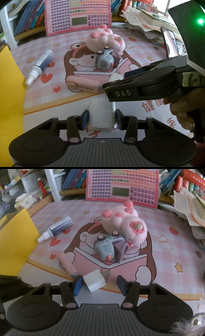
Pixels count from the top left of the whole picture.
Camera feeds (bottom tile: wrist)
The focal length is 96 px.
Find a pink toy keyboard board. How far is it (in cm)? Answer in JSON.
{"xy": [123, 185], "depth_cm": 30.9}
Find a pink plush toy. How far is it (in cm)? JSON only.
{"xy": [124, 224], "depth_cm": 17.0}
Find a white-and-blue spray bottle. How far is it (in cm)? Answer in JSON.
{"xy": [56, 228], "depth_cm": 24.4}
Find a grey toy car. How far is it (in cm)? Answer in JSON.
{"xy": [106, 247], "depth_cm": 16.7}
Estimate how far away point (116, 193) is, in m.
0.336
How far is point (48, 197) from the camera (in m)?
0.468
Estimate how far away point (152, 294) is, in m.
0.065
